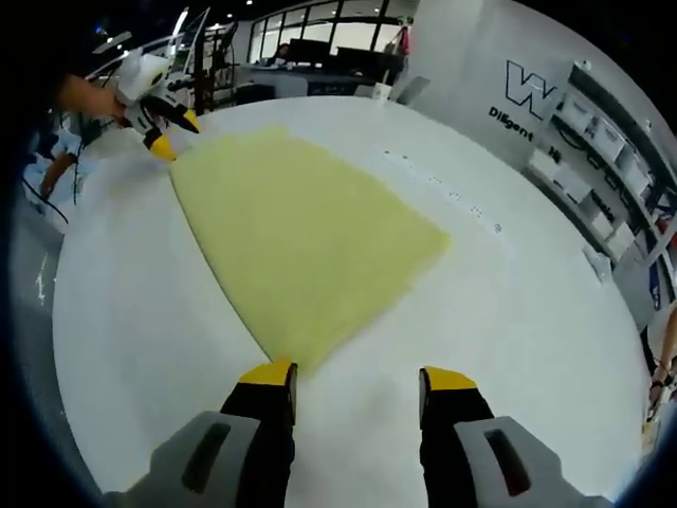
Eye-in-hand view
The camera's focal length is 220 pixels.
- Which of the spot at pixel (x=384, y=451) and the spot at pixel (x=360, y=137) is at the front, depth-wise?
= spot at pixel (x=384, y=451)
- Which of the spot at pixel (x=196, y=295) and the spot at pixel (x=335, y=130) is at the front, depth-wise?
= spot at pixel (x=196, y=295)
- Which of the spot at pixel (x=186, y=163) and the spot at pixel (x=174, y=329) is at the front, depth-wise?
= spot at pixel (x=174, y=329)
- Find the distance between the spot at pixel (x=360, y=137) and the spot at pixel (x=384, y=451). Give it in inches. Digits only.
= 18.3
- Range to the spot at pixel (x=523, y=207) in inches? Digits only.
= 15.4
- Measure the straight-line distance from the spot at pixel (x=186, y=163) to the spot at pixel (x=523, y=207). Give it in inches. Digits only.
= 25.8
